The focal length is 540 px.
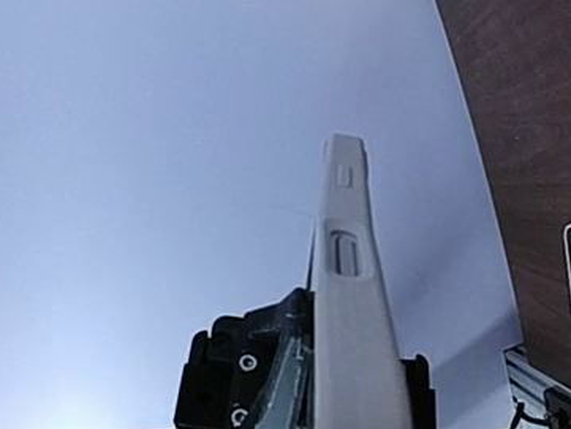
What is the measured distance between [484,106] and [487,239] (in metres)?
0.186

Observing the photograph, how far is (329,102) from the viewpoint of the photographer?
64.0cm

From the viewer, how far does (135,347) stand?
634 millimetres

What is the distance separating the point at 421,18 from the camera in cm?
64.3

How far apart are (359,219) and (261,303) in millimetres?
542

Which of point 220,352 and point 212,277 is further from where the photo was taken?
point 212,277

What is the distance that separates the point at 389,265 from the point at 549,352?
21.8cm

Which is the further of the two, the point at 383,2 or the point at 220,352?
the point at 383,2

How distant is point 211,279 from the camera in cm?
63.7

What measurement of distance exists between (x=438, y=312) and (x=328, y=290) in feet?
1.965

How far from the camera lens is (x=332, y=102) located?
640mm

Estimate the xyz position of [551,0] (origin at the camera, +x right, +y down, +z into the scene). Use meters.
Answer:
(0.206, -0.167, 0.361)

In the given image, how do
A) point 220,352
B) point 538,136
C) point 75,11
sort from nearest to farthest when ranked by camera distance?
point 220,352
point 538,136
point 75,11

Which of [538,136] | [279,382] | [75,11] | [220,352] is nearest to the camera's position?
[279,382]

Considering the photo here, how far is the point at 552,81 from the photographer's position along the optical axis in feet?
1.301

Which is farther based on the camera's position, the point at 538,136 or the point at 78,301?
the point at 78,301

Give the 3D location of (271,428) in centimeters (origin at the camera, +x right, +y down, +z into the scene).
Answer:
(-0.5, 6.4, 15.3)

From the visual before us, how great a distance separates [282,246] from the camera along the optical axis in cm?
63.9

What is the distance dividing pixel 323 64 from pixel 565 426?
1.624 feet

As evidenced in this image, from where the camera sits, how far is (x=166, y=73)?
634 millimetres

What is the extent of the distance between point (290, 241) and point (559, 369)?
0.343 metres

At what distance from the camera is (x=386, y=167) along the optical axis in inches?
25.25

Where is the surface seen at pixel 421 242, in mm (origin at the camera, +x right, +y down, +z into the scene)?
(166, 36, 643)
